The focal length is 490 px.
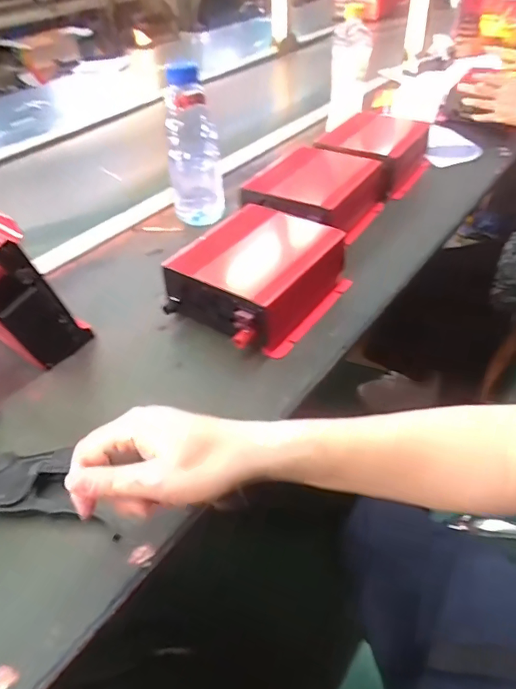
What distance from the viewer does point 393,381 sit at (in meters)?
1.360

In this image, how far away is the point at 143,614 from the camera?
95.9cm

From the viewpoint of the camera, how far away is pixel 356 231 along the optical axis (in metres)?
0.783

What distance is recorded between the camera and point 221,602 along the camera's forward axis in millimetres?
983

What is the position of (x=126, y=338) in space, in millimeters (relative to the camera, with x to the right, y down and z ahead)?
(-147, -7, 544)

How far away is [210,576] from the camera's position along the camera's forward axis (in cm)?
98.8

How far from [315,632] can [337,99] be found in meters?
1.037

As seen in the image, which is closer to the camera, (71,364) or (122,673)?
(71,364)

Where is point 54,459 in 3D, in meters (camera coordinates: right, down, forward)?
(-0.171, 0.097, 0.411)

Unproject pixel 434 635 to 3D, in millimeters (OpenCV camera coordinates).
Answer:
(170, 280, 471)

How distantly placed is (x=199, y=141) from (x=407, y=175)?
0.394 metres

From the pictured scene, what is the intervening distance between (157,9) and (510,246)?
216.5cm

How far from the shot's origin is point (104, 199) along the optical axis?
87.9 centimetres

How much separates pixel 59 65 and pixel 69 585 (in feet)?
7.595

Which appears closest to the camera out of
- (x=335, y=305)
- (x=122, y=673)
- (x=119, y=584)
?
(x=119, y=584)

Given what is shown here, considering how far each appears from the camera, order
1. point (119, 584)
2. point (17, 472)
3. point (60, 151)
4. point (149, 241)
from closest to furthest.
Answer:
point (119, 584), point (17, 472), point (149, 241), point (60, 151)

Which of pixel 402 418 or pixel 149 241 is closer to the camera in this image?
pixel 402 418

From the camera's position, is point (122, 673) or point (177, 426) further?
point (122, 673)

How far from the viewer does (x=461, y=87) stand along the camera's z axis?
2.916 ft

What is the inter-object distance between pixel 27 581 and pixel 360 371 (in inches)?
44.28

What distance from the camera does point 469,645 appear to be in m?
0.447

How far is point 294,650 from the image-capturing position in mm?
972

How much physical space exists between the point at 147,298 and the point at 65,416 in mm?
179
